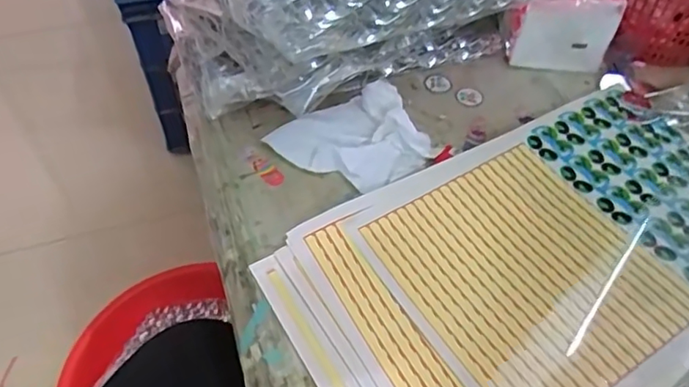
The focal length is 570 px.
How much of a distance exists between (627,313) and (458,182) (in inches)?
6.30

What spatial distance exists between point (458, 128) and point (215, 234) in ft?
0.81

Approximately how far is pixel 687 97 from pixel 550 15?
0.16 m

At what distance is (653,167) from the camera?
19.39 inches

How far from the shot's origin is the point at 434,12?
0.50m

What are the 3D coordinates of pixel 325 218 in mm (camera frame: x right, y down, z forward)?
(-15, 19, 451)

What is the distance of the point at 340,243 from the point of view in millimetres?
434

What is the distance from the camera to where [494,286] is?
0.42m

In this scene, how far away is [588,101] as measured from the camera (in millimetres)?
543

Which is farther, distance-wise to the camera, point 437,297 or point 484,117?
point 484,117

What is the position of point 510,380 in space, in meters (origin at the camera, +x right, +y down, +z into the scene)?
(0.108, 0.122, 0.372)

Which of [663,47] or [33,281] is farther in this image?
[33,281]

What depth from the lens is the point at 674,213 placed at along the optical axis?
461 mm

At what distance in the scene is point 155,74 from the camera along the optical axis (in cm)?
121.2

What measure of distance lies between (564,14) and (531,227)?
23.2 cm

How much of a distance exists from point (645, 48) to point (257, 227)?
44.1 centimetres

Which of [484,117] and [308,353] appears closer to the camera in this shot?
[308,353]

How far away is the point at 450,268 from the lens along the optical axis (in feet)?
1.41

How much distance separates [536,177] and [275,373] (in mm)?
270

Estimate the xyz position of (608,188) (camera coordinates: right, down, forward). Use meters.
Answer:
(0.220, -0.004, 0.479)

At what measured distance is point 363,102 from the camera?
0.54 metres

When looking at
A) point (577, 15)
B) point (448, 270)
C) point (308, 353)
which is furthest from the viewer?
point (577, 15)

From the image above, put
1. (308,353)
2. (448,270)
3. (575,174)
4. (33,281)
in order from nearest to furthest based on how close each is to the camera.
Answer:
1. (308,353)
2. (448,270)
3. (575,174)
4. (33,281)
